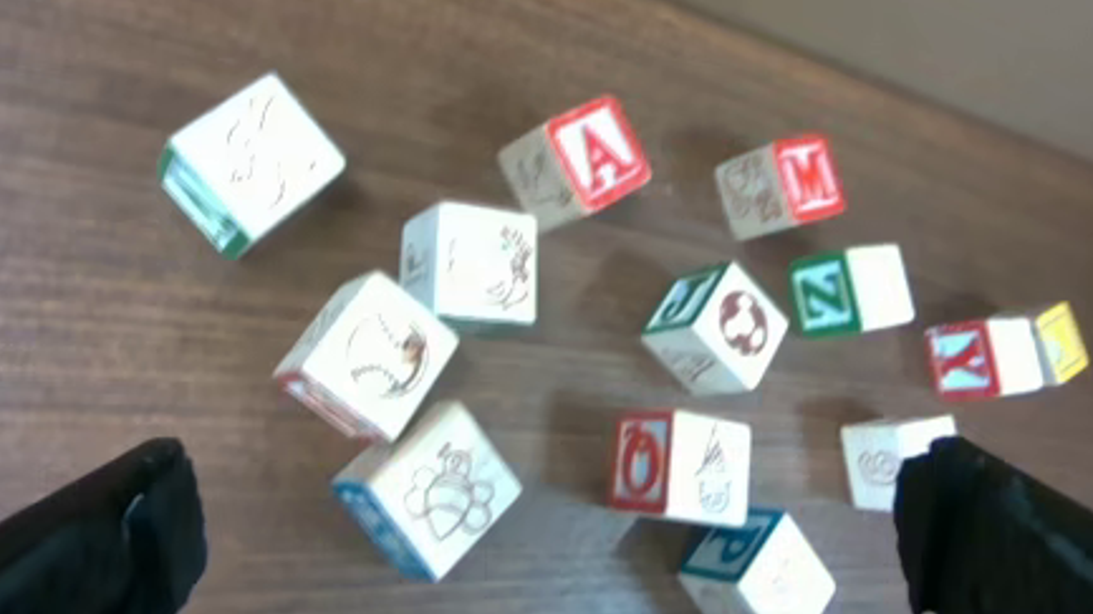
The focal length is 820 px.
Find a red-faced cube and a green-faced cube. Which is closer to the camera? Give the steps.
Red-faced cube: at (574, 165), depth ≈ 24.2 cm
Green-faced cube: at (849, 286), depth ≈ 29.5 cm
Compare the depths: 24.2 < 29.5
Closer: red-faced cube
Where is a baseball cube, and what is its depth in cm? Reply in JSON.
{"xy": [362, 367], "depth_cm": 19.6}
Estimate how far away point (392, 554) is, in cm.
20.9
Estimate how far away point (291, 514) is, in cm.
20.6
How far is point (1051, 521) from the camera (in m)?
0.071
